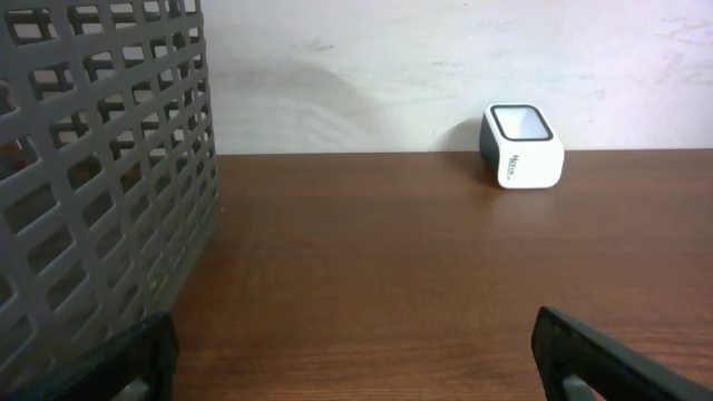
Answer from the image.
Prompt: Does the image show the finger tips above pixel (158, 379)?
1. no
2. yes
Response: 2

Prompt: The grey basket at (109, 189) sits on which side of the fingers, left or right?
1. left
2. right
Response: 1

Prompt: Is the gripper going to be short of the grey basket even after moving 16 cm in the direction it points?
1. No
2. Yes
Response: 1

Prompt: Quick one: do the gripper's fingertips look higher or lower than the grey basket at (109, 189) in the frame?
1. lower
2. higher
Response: 1

